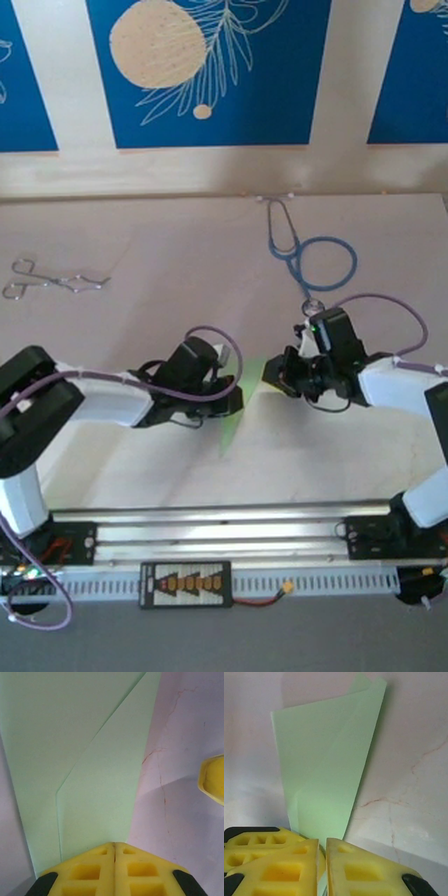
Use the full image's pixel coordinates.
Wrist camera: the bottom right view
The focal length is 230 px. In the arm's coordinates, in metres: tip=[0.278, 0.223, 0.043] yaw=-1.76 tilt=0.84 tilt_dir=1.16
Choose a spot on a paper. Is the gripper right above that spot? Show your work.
Paper: at (321, 758)
Going straight down, the gripper lands at: (369, 822)
Offset right in the picture ≈ -0.036 m
Offset up in the picture ≈ 0.027 m
Picture right, in the arm's axes = (cos(yaw), sin(yaw)) = (cos(-1.76), sin(-1.76)) = (-0.188, -0.982)
Picture up, in the arm's axes = (-sin(yaw), cos(yaw)) = (0.982, -0.188)
Move = offset right · picture right + offset up · picture up = -0.036 · (-0.188, -0.982) + 0.027 · (0.982, -0.188) = (0.033, 0.030) m
Goal = tip + move = (0.278, 0.223) + (0.033, 0.030) = (0.311, 0.253) m
Length of the move = √(0.033² + 0.030²) = 0.045 m
Lined up (within 0.02 m)? 0.045 ≥ 0.02, so no
